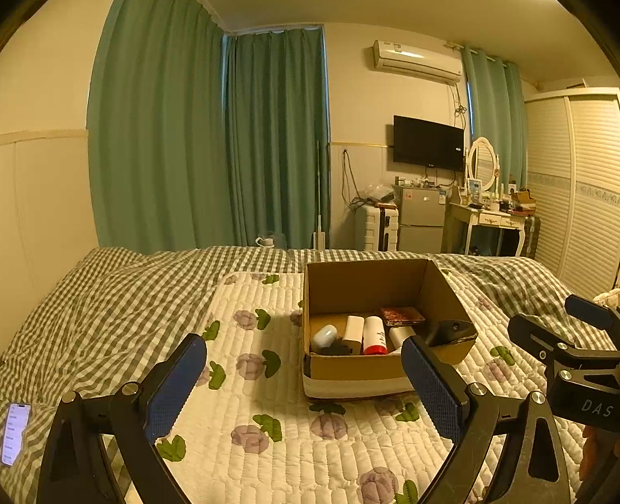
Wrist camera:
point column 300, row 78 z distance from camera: 1.91 m
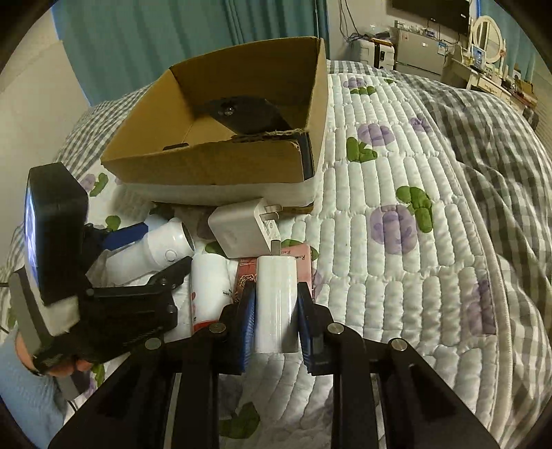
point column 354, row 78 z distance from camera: 0.29 m
